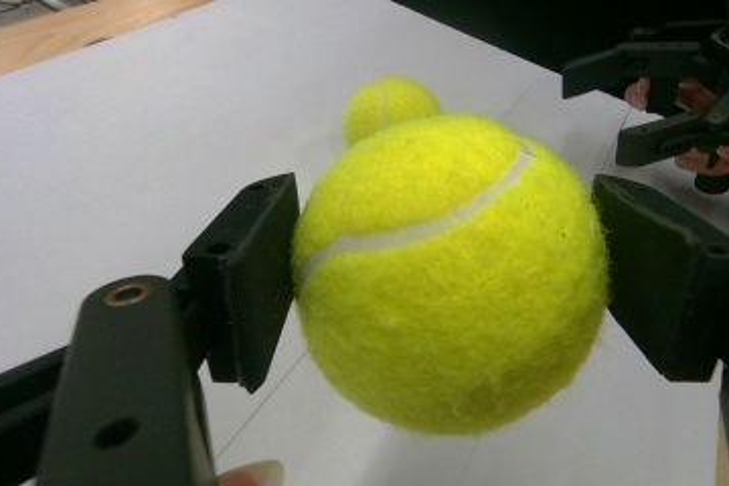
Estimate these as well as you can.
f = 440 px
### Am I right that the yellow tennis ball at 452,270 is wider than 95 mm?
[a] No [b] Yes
a

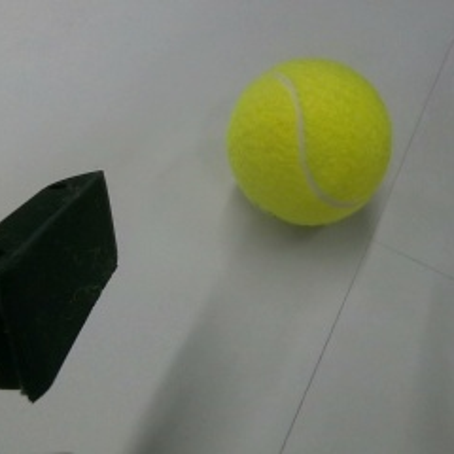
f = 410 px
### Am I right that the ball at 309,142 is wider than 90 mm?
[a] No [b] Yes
a

